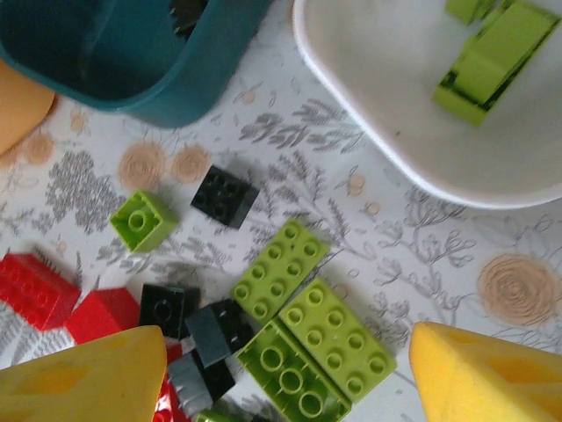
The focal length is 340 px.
Sliding the orange container at 26,101 straight sideways out of the frame, which way is the longer trip, left or right?
right
After spinning the image half a turn, is the teal bin at 111,54 on the right-hand side?
yes
If a grasp were aimed at the exact centre of this view, on which side of the teal bin at 111,54 would the gripper close, right or left?
right
If you pull the orange container at 26,101 toward the centre of the photo, on which side of it are you, right or left?
right
